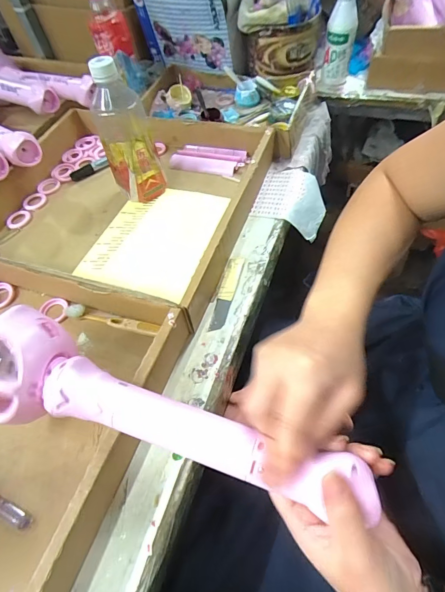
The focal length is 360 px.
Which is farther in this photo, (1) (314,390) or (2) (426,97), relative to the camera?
(2) (426,97)

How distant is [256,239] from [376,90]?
422mm

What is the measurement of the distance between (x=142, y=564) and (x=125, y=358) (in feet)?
0.619

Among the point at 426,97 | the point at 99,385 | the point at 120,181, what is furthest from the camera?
the point at 426,97

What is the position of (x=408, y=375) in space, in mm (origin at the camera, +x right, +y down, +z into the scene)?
(169, 72, 324)

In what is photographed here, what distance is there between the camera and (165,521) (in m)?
0.312

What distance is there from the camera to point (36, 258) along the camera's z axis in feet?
1.673

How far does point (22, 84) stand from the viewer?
0.641m

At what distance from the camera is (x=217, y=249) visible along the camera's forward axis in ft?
1.373

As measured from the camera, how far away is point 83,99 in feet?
2.020

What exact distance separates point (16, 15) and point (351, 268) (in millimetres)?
823

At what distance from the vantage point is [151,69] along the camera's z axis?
27.47 inches

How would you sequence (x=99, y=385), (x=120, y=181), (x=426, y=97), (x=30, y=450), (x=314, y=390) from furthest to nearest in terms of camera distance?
1. (x=426, y=97)
2. (x=120, y=181)
3. (x=30, y=450)
4. (x=99, y=385)
5. (x=314, y=390)

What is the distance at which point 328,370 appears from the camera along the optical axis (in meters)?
0.245

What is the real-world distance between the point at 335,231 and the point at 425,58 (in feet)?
1.598

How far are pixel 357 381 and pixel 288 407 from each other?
56 millimetres

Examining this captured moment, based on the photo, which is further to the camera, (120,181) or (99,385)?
(120,181)

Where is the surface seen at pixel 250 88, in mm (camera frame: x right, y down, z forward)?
(52, -389, 668)

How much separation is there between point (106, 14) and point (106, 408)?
60.4cm

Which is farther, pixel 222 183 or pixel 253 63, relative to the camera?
pixel 253 63

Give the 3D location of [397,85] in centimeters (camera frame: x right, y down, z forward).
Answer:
(31.9, -38.5, 65.0)

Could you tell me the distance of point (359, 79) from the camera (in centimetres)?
69.4

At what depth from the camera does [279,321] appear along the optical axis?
1056mm
